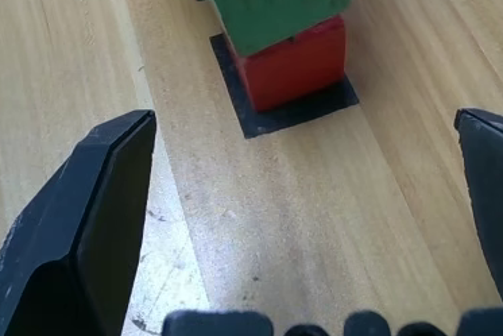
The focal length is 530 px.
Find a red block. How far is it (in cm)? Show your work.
Position in the image: (301, 65)
Endpoints: (240, 77), (344, 53)
Size in the image = sqrt((344 - 240)^2 + (77 - 53)^2) = 107 px
Physical size: about 4.0 cm
Distance = focal length * physical size / size in the image = 530 * 4.0 / 107 = 19.8 cm
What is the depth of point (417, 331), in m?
0.061
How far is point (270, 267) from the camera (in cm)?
18.7
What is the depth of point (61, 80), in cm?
23.4
